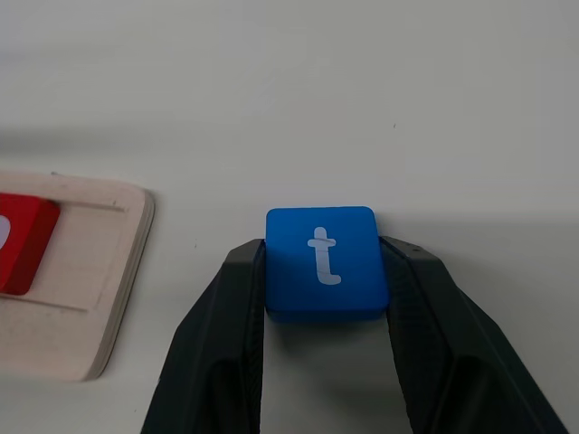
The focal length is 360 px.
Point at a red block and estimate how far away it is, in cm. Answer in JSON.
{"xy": [29, 217], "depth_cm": 11.8}
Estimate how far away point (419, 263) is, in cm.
7.6
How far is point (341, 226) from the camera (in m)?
0.10
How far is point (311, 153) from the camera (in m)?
0.14
